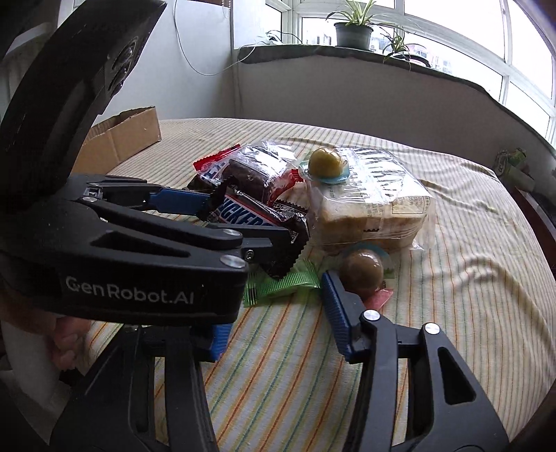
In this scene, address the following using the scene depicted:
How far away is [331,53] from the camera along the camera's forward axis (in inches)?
20.78

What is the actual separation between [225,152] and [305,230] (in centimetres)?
10.7

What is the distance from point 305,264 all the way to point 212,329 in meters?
0.07

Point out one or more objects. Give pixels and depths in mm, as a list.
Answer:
- brown jelly cup (361, 271): 107 mm
- small green packet (278, 282): 116 mm
- cardboard box (117, 142): 235 mm

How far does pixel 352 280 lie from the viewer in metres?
0.11

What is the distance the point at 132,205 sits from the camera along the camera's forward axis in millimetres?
113

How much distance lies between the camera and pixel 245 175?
16.1 centimetres

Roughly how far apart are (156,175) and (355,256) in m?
0.23

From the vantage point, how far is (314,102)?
65.9 centimetres

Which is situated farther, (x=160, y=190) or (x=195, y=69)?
(x=195, y=69)

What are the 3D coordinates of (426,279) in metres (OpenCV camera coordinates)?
(0.099, 0.040, 0.115)

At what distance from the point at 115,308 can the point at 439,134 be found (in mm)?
839

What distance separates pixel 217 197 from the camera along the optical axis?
5.89 inches

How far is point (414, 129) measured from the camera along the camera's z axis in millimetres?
575

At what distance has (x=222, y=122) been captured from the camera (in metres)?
0.36

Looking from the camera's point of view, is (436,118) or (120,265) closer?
(120,265)

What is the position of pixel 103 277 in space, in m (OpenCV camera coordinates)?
(-0.040, 0.013, 0.036)
